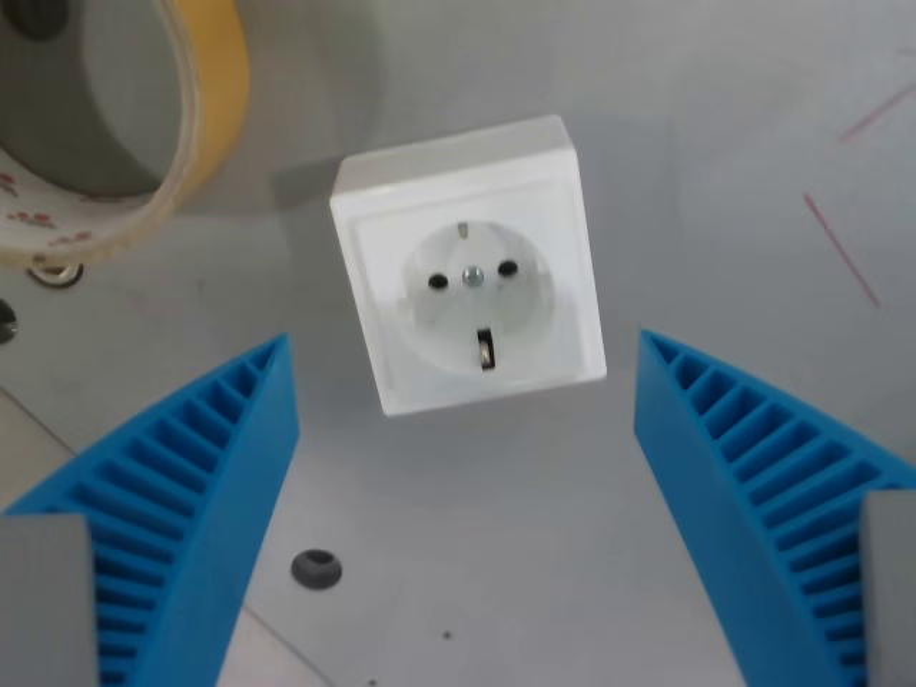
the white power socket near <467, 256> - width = 6.0 cm
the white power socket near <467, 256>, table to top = 4.9 cm
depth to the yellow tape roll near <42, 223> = 22.8 cm
